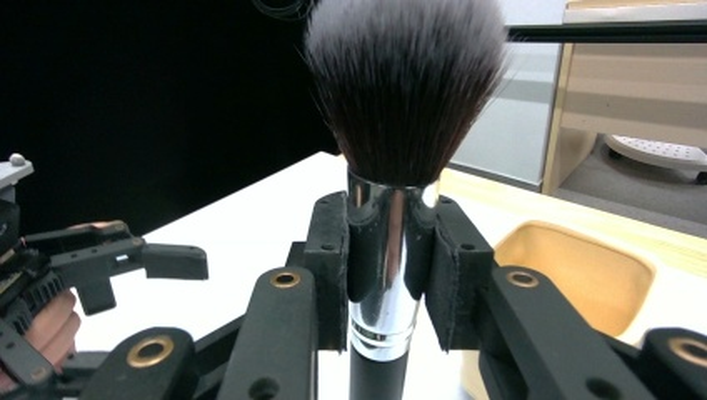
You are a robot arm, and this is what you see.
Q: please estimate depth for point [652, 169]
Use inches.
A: 62.3 in
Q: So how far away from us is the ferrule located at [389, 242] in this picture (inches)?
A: 3.3 in
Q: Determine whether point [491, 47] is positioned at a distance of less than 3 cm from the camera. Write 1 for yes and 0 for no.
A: 0
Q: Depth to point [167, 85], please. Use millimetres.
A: 1175 mm
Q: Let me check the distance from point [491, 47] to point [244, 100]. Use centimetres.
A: 143.3 cm
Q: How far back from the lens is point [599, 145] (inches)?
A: 71.1 in
